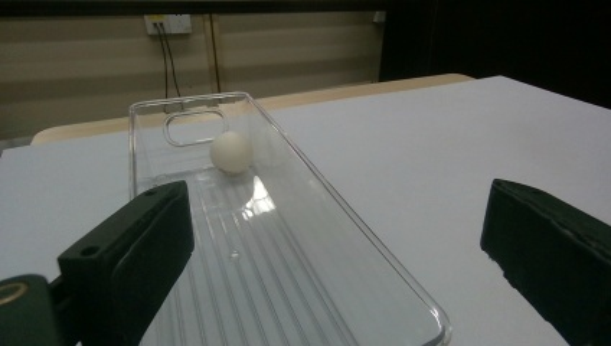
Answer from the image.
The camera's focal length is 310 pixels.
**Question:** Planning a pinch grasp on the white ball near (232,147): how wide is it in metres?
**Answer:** 0.038 meters

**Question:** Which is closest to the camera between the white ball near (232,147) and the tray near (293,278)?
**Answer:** the tray

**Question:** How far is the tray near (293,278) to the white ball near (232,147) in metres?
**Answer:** 0.139 meters

